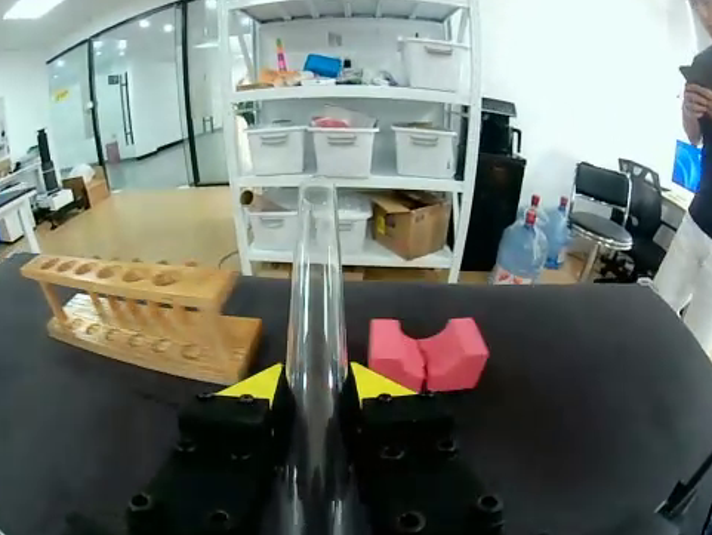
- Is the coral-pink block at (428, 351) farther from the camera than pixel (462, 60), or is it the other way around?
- Pixel (462, 60)
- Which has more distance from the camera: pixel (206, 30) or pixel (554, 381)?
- Pixel (206, 30)
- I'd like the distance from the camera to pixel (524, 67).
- ~144 centimetres
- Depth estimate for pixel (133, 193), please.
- ~309 centimetres
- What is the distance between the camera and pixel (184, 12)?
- ~210 centimetres
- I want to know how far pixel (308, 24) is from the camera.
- ~136 centimetres
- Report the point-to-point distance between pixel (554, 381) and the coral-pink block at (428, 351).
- ~12 centimetres
